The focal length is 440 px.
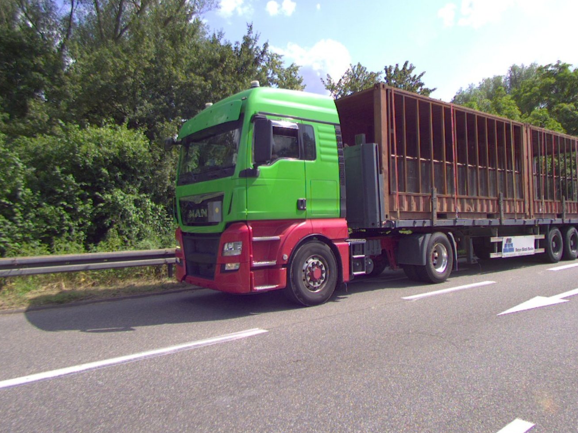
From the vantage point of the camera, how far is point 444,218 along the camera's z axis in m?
9.78

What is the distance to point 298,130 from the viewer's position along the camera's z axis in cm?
738

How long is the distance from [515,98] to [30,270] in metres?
40.5

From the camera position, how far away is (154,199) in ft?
45.1

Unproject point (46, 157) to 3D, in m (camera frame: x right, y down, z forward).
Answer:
(-6.84, -1.61, 12.37)

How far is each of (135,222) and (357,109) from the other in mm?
6852

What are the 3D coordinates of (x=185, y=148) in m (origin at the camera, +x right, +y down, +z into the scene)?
(-1.96, -1.24, 8.28)

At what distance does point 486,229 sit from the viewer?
11.6m

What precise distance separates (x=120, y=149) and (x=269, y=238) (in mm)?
7815

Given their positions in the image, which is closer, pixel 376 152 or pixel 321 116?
pixel 321 116

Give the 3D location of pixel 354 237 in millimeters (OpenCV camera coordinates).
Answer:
(1325, 409, 8956)

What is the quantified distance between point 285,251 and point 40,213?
716 centimetres

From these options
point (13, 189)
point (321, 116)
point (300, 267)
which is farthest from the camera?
point (13, 189)

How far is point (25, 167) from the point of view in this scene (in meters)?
12.0

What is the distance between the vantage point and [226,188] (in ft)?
22.1

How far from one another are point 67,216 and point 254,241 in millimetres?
7010

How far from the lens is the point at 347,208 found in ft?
26.5

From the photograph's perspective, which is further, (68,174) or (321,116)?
(68,174)

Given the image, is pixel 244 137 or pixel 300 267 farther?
pixel 300 267

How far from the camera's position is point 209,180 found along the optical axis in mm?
7117

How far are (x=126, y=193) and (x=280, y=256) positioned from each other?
25.3 ft

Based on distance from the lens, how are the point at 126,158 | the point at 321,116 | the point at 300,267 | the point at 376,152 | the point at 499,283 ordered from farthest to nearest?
the point at 126,158 > the point at 499,283 > the point at 376,152 > the point at 321,116 > the point at 300,267

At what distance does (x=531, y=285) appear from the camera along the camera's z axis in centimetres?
869
